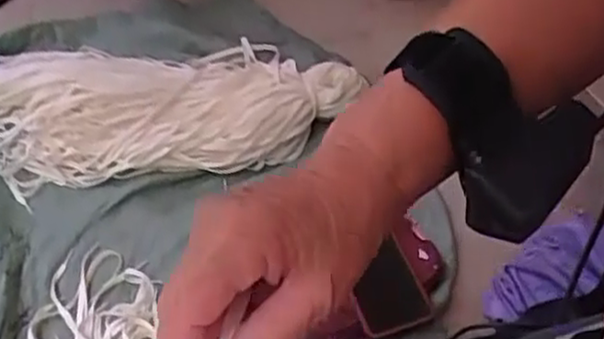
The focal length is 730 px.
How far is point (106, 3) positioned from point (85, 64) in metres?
0.163

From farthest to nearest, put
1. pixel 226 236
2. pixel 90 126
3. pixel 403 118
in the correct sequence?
pixel 90 126
pixel 403 118
pixel 226 236

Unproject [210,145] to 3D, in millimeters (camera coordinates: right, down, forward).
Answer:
(-122, -32, 976)

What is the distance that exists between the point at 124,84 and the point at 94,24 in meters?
0.235

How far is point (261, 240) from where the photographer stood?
0.271m

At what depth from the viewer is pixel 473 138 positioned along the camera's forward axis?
1.033 ft

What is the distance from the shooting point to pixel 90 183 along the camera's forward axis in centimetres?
96.7

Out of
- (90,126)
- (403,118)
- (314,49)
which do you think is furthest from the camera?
(314,49)

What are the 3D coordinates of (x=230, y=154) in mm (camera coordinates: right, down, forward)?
(-95, -20, 971)

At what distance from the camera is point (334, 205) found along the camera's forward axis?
29.6 centimetres

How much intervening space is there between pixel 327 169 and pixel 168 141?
0.695 metres

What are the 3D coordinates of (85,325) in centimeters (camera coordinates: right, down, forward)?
(-24.7, 17.8, 84.5)

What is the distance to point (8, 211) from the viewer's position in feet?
3.103

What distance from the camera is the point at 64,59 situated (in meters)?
1.070

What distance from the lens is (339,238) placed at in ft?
0.959

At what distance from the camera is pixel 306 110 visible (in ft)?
3.195

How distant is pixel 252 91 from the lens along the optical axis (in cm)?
100.7

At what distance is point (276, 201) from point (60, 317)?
647 millimetres

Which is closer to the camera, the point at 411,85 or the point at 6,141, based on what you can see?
the point at 411,85

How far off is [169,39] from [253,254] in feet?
3.059

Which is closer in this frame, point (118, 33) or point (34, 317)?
point (34, 317)

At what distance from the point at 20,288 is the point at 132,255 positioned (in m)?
0.132

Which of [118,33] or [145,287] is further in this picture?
[118,33]
